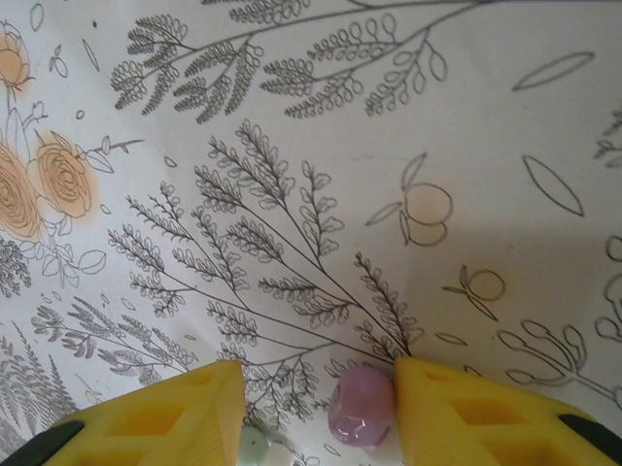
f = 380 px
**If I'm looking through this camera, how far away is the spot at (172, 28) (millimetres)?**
88

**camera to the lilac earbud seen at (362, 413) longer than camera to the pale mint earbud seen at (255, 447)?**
No.

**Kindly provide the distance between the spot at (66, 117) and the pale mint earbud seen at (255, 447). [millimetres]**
120

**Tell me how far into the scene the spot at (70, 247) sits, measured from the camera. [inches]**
5.6

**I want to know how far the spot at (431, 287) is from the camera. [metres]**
0.082

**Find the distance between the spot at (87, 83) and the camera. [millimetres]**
107

